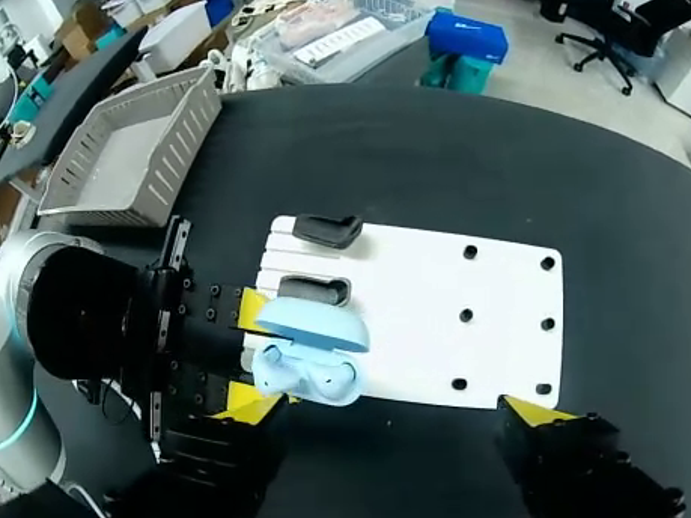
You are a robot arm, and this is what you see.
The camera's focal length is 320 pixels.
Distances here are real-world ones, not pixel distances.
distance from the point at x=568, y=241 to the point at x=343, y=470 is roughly thirteen inches
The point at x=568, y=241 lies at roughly eleven inches from the camera.
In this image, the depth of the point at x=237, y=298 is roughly six inches.
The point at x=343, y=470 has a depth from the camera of nine inches.
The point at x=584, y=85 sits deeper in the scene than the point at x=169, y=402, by forty-seven inches.
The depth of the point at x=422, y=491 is nine inches.
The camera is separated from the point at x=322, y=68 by twenty-four inches.
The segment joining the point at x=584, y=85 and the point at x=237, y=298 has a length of eighty-eight inches.
